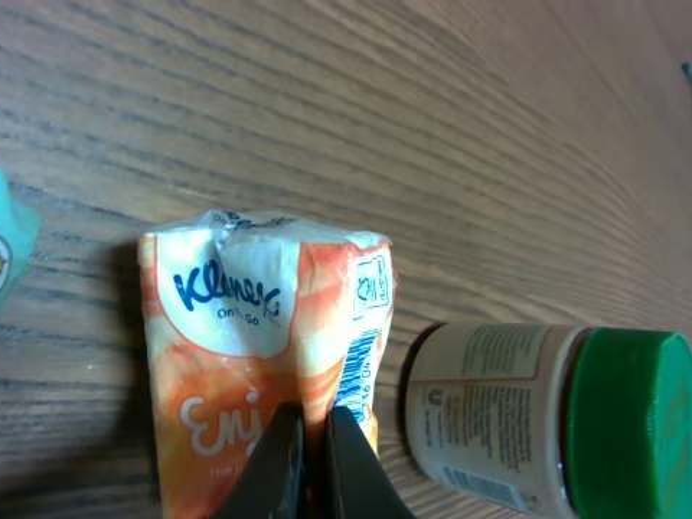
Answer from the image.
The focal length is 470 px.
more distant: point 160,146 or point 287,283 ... point 160,146
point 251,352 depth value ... 8.8cm
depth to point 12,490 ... 9.3cm
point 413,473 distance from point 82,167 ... 16.0cm
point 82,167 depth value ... 10.7cm
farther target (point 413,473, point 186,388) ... point 413,473
